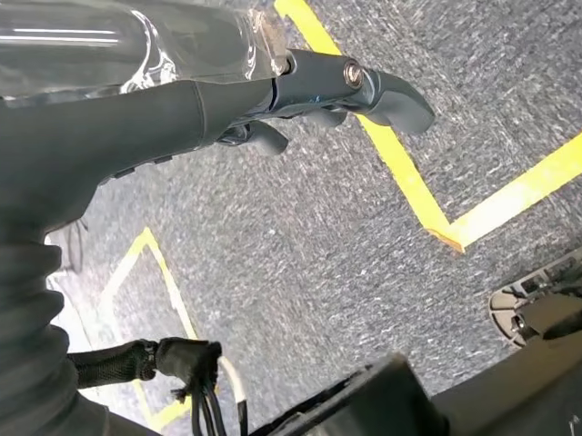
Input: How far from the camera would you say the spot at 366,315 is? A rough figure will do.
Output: Close to 69 centimetres.
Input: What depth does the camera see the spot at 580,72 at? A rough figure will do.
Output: It's about 45 centimetres away.
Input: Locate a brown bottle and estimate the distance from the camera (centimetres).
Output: I can't tell, because I don't see any brown bottle.
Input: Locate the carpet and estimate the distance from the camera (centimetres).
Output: 324,246, 74 centimetres
